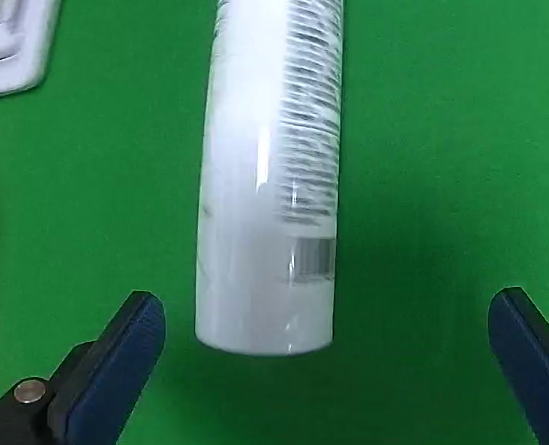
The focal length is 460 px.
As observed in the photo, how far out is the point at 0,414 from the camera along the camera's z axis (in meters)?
0.064

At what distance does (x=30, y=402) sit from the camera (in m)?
0.069

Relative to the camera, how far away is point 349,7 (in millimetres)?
140

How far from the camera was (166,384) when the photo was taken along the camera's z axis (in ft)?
0.548

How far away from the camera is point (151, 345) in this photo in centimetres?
10.5

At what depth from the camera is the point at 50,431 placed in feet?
0.215

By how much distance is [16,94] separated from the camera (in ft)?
0.667
